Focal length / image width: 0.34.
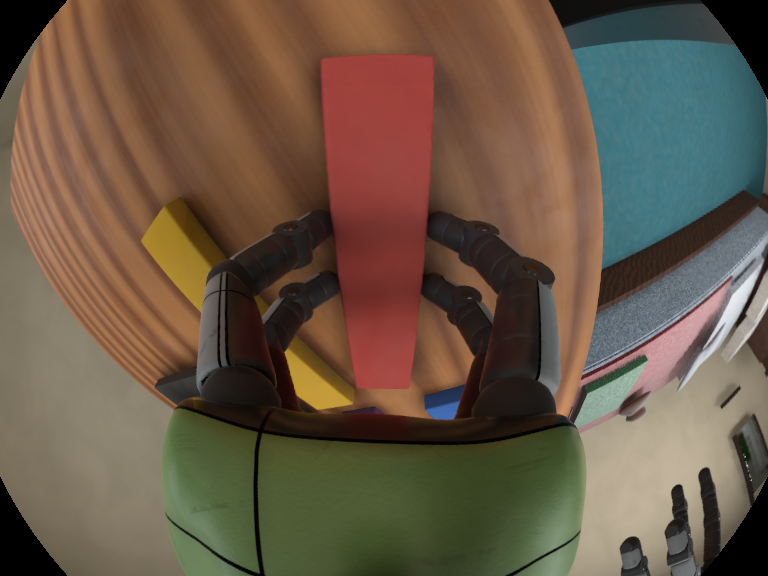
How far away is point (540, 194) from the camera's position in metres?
0.119

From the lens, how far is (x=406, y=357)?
17.5cm

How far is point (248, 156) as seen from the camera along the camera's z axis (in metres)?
0.110

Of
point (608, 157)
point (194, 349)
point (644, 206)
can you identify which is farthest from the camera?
point (644, 206)

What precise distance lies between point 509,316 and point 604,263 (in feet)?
4.996

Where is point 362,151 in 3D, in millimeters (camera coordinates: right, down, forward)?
(-9, -56, 95)

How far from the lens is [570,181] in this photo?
11.1 centimetres

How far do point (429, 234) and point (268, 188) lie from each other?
0.088m

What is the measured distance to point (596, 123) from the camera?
0.635m

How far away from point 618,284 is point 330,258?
4.809ft

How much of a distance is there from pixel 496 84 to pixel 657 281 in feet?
5.210

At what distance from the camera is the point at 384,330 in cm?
15.9

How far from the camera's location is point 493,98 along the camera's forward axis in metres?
0.091

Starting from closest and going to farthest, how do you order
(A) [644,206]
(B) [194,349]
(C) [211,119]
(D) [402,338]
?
(C) [211,119] < (D) [402,338] < (B) [194,349] < (A) [644,206]

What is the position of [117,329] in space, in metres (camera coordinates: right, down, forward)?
(-0.367, 0.057, 0.215)

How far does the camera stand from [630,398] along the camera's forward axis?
1.107 metres

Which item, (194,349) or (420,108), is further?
(194,349)

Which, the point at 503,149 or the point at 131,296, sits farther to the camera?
the point at 131,296

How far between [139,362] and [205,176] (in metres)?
0.363

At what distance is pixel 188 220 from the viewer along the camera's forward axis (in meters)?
0.122

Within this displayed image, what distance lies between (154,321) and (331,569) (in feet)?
0.976

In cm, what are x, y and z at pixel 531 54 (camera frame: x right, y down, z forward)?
(7.1, -11.2, 7.3)

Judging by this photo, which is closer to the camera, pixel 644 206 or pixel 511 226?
pixel 511 226
